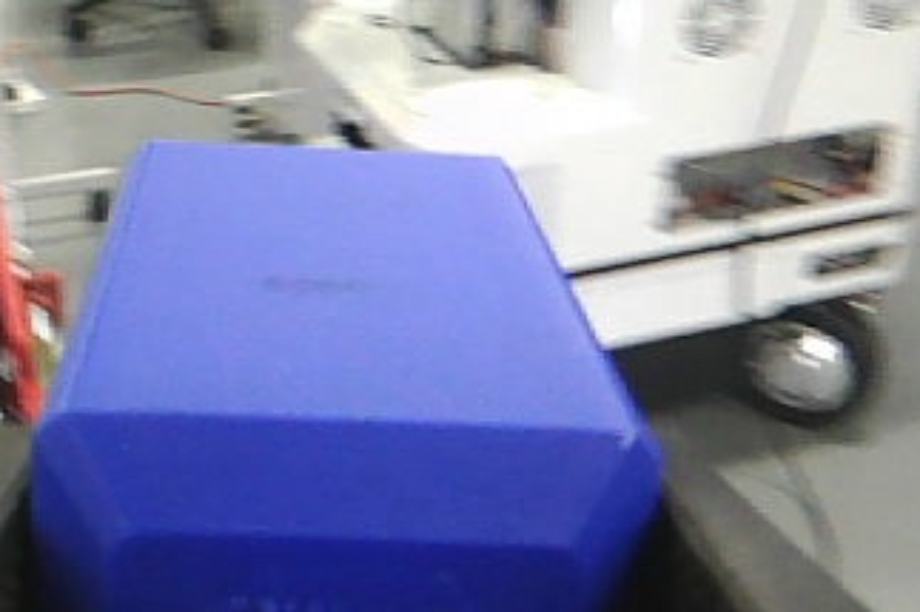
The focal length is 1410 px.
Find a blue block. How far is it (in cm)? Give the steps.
Position in the image: (346, 445)
Opposite edges: (35, 526), (645, 526)
Apparent size = 645 - 35 = 610 px
Physical size ~ 4.5 cm
Depth = focal length * physical size / apparent size = 1410 * 4.5 / 610 = 10.4 cm
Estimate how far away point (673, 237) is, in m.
1.759
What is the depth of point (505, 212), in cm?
18.9
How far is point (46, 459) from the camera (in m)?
0.101
